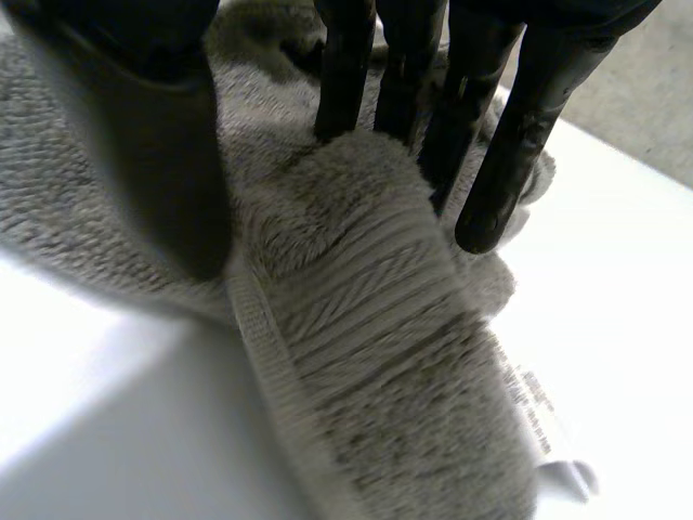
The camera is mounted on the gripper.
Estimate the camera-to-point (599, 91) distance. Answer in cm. about 62.5 cm
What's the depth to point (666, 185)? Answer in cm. about 57.7 cm
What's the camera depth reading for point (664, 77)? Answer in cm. about 58.2 cm
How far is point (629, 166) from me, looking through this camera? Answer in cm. about 57.7 cm
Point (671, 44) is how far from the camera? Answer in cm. about 56.5 cm
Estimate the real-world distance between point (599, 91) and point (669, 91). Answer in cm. about 8.5 cm
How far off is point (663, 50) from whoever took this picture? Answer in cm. about 57.1 cm
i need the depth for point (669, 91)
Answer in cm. about 58.5 cm
